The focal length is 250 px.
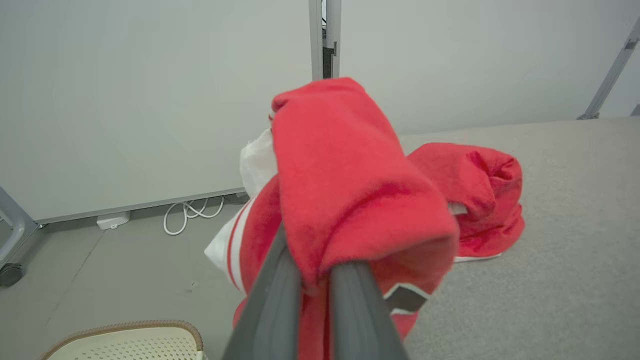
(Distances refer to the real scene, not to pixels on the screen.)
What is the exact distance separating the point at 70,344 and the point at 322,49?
0.80 metres

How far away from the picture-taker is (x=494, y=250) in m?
0.25

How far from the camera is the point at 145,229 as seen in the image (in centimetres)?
79.8

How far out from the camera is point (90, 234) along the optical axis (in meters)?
0.79

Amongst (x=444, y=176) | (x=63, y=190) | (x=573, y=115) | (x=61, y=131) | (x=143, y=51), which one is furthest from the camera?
(x=573, y=115)

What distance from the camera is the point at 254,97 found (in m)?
0.66

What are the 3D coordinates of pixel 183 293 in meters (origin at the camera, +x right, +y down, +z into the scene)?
(-0.347, 0.297, 0.623)

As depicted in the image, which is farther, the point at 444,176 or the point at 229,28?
the point at 229,28

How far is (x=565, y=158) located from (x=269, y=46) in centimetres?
64.9

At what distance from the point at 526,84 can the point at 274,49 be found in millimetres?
848

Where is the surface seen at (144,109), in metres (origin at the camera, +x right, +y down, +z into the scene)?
(-0.447, -0.180, 0.620)

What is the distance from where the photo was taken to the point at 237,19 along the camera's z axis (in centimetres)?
55.0

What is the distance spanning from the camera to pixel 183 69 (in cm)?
58.7

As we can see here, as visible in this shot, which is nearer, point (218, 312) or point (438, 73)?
point (218, 312)

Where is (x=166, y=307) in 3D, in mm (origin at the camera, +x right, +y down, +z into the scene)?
(-375, 320, 594)

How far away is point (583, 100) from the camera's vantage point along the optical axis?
894mm

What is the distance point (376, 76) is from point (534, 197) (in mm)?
505

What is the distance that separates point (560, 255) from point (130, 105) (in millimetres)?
866

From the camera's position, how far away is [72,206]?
0.74 m

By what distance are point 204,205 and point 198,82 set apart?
1.440ft

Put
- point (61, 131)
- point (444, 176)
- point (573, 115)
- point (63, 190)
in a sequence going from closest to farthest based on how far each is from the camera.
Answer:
1. point (444, 176)
2. point (61, 131)
3. point (63, 190)
4. point (573, 115)

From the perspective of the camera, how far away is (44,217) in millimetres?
736

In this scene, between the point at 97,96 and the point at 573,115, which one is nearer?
the point at 97,96
